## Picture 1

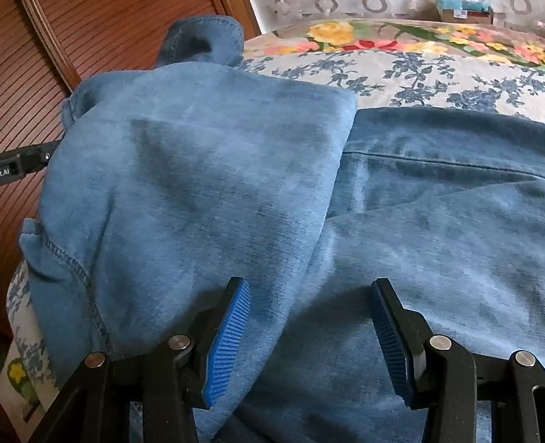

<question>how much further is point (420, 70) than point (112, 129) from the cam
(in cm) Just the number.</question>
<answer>4.9</answer>
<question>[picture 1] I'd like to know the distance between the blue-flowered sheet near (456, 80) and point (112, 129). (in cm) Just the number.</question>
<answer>28.6</answer>
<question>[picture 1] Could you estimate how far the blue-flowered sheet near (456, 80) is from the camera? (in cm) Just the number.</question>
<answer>21.1</answer>
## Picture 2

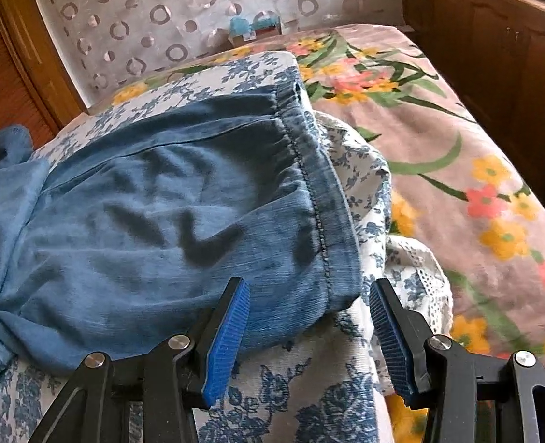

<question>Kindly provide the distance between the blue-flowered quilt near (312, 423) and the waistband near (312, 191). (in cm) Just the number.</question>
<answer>10.6</answer>
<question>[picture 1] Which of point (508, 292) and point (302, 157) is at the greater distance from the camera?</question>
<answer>point (302, 157)</answer>
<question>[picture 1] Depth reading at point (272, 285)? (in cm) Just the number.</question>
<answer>12.7</answer>
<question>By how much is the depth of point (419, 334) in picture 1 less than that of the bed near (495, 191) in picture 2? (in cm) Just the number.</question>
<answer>29.3</answer>
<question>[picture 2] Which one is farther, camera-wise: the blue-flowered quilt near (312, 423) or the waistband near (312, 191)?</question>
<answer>waistband</answer>
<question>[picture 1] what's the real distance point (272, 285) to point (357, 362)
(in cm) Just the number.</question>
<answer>4.9</answer>
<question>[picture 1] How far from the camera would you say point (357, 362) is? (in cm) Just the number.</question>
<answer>11.1</answer>
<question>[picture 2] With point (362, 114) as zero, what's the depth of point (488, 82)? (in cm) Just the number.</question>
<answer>27.3</answer>
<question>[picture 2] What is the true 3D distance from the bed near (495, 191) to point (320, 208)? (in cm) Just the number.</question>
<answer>39.6</answer>
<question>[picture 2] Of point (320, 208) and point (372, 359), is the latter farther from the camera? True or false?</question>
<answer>false</answer>
